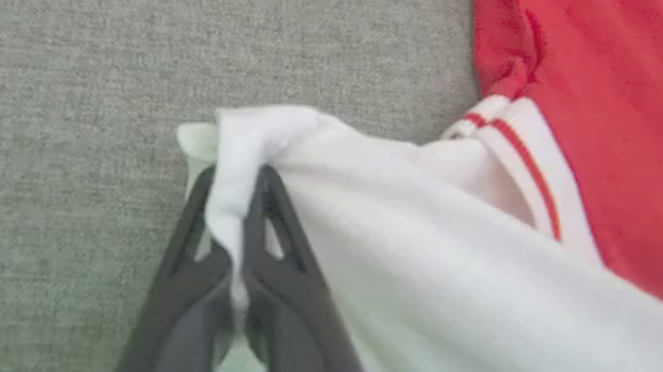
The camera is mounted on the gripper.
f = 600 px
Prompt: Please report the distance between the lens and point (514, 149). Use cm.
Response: 14.0 centimetres.

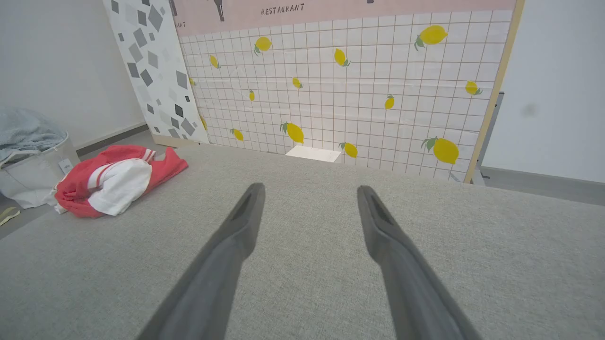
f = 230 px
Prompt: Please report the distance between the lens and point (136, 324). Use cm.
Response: 19.0 centimetres.

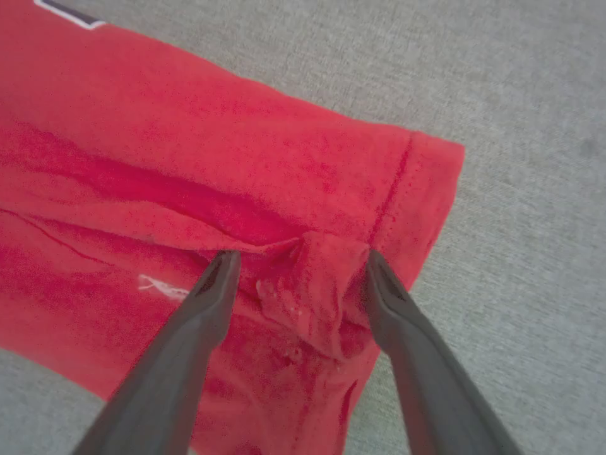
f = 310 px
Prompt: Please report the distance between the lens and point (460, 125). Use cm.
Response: 12.8 centimetres.

